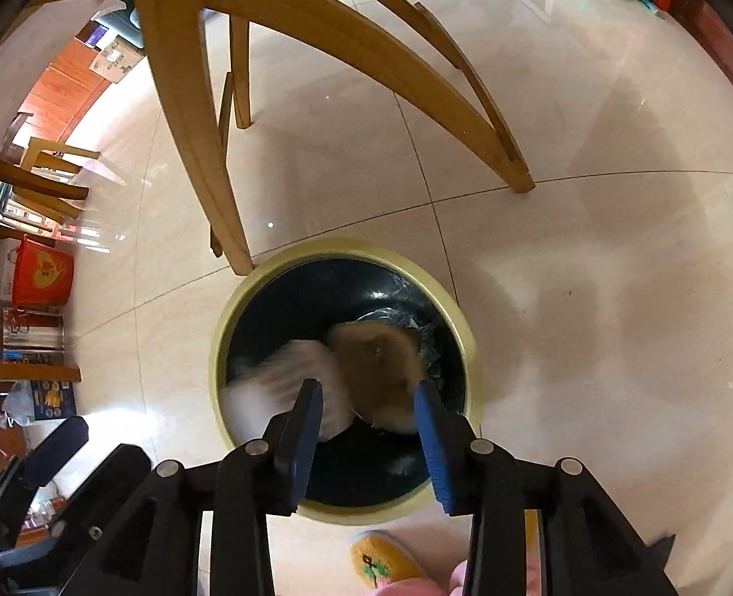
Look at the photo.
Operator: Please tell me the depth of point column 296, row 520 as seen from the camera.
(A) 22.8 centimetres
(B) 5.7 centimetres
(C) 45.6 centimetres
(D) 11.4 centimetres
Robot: C
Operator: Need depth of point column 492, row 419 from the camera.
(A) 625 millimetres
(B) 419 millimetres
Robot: B
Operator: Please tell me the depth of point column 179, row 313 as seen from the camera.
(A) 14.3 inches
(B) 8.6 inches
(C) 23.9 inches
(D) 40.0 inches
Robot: C
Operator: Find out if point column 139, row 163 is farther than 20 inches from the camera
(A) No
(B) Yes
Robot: B
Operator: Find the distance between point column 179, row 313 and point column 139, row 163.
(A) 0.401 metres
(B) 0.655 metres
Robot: B
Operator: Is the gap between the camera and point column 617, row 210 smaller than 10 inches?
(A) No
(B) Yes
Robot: A
